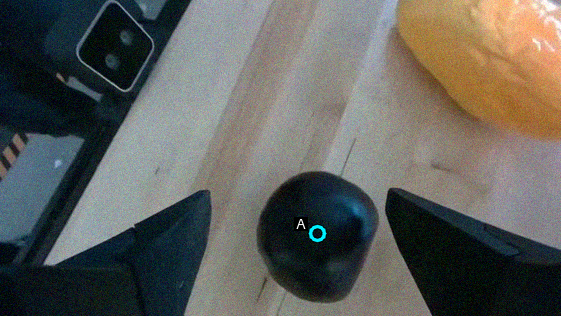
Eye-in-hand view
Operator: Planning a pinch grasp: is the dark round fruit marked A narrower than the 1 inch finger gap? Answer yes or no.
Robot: No.
